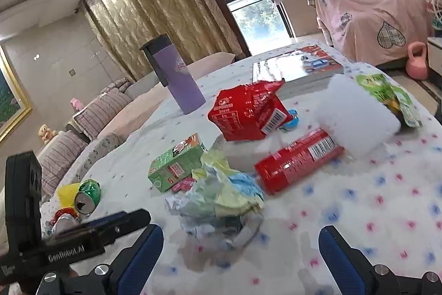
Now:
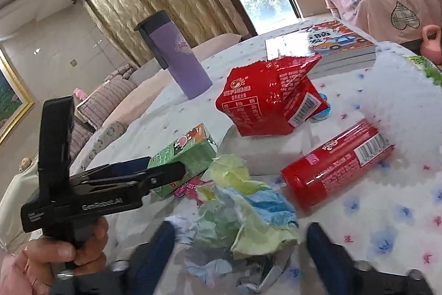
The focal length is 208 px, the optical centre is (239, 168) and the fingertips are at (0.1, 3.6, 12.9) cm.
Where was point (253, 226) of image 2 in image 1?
[228, 190]
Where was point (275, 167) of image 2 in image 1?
[252, 164]
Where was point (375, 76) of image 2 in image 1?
[328, 94]
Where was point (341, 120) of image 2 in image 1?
[307, 130]
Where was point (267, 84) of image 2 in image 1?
[244, 102]
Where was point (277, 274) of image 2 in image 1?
[249, 236]
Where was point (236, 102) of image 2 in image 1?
[222, 115]
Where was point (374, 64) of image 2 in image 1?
[328, 86]
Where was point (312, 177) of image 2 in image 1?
[276, 169]
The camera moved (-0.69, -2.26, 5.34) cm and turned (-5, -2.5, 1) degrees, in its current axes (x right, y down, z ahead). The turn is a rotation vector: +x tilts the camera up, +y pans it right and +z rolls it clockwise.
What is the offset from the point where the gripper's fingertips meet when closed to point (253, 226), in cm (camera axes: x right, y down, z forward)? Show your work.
In image 1: (228, 190)
Lens distortion: small
Corrected for the turn = (228, 190) rotated by (5, 2.5, -1) degrees = (237, 172)
Parallax in y = 172 - 226 = -54 px
Pixels from centre = 172 - 168 = 4 px
Depth = (focal length * move down - pixels from centre * move ahead) / parallax = (208 * (-2.26) - 4 * 5.34) / (-54) = (-470.08 - 21.36) / (-54) = -491.44 / (-54) = 9.1 cm
Right of the camera = (x - centre x) * depth / focal length = (253 - 239) * 9.1 / 208 = 0.6 cm
Down from the camera = (y - centre y) * depth / focal length = (226 - 168) * 9.1 / 208 = 2.5 cm
Offset = (right, down, depth) - fingertips = (0.6, 2.5, 9.1) - (0.1, 3.6, 12.9) = (0.5, -1.1, -3.8) cm
Between the fingers? no
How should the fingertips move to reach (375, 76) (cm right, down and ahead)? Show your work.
In image 1: (328, 94)
Lens distortion: too large to triangulate
Depth by eye ~ 11.6 cm
Right of the camera ~ 9.9 cm
Down from the camera ~ -6.7 cm
Offset = (right, down, depth) - fingertips = (9.9, -6.7, 11.6) - (0.1, 3.6, 12.9) = (9.8, -10.3, -1.3) cm
Between the fingers? no
